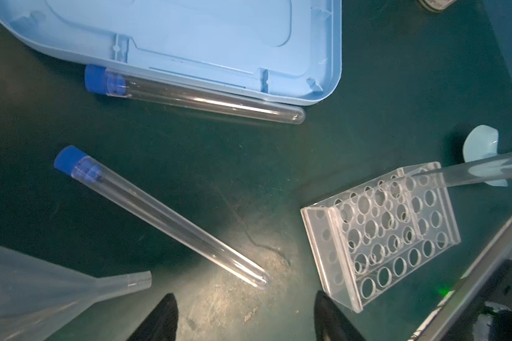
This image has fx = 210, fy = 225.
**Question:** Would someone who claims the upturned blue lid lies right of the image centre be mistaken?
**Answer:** yes

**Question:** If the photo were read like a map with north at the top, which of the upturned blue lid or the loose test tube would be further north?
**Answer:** the upturned blue lid

